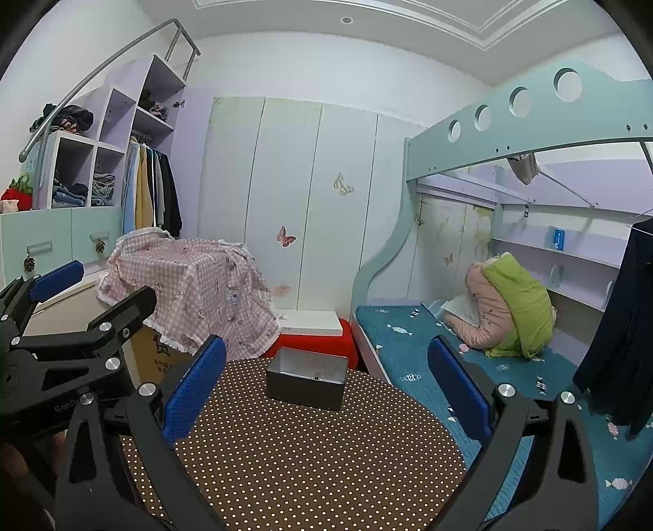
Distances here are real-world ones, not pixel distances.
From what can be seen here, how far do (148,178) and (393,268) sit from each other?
5.507 feet

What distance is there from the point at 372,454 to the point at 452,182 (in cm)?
182.9

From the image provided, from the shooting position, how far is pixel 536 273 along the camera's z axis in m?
1.281

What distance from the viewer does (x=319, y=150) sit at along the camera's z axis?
154.8 cm

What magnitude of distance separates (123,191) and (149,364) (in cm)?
88.1

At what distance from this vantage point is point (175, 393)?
0.228 ft

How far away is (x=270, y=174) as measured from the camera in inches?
60.95

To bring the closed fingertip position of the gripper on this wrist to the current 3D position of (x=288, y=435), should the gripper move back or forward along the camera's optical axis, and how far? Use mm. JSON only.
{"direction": "forward", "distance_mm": 208}

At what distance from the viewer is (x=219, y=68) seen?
4.307 ft

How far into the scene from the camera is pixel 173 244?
1.213m

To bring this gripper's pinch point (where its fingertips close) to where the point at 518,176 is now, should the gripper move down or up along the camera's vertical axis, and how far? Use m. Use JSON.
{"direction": "up", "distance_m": 0.381}

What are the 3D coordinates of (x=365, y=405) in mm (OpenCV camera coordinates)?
(75, 268, 429)

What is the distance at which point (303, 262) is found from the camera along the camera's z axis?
1689mm

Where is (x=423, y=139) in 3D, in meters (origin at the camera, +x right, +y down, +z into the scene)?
(0.593, -0.770, 1.316)

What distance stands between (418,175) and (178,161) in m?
1.556

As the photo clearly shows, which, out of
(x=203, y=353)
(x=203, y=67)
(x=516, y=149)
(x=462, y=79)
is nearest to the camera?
(x=203, y=353)

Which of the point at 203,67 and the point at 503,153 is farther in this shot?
the point at 203,67

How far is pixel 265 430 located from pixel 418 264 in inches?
64.99

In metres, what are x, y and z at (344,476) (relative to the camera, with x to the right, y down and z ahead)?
(0.026, 0.296, 0.262)

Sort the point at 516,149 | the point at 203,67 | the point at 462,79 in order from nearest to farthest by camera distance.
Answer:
the point at 516,149
the point at 203,67
the point at 462,79

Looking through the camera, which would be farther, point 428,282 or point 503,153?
point 428,282

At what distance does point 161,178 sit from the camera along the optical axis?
120.0 centimetres

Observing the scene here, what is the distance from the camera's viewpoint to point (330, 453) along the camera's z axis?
0.308 metres

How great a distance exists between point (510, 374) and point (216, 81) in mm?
2570

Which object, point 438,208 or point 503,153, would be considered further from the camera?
point 438,208

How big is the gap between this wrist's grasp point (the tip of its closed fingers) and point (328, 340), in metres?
1.369

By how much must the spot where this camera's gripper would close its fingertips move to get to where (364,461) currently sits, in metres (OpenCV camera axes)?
(0.057, 0.256, 0.163)
